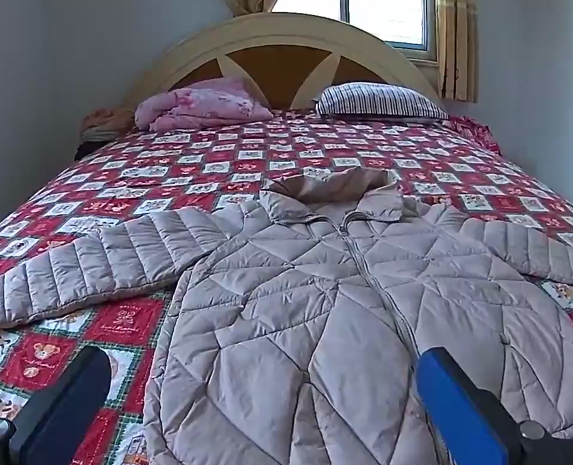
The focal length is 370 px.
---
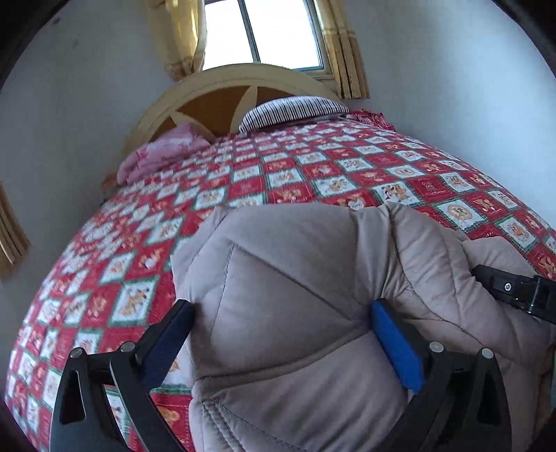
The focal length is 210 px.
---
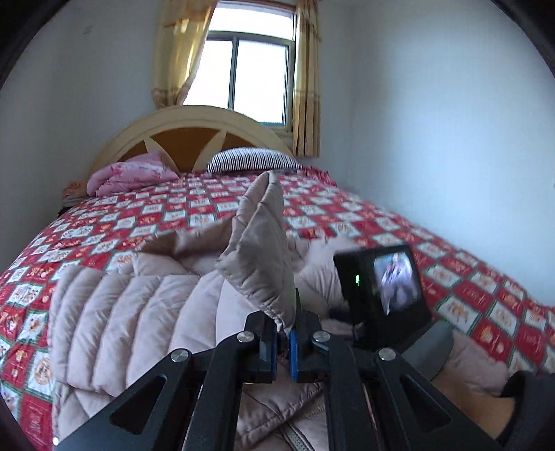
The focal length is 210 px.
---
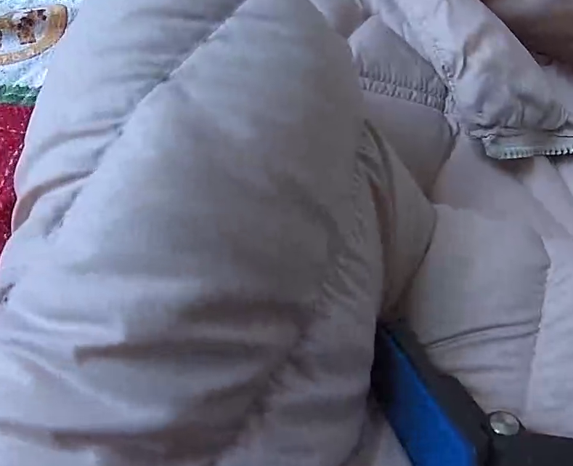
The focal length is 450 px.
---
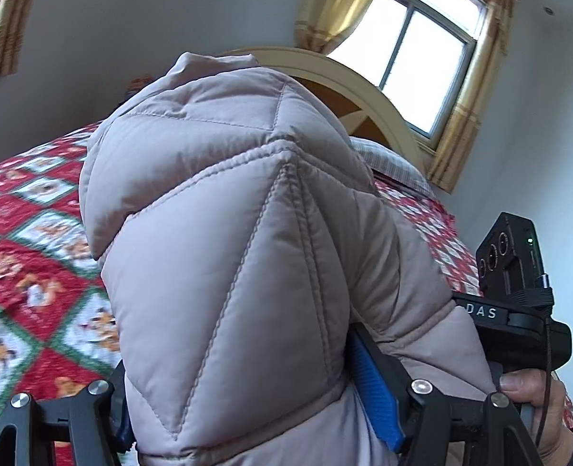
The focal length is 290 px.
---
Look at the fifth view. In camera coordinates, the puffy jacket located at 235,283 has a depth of 76 mm.
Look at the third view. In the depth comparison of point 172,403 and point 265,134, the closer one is point 172,403.
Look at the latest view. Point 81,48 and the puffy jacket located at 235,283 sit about 1900 mm from each other.
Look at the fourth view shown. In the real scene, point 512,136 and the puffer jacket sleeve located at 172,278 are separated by 131 mm, point to point.
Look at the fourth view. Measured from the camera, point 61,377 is 52 mm away.
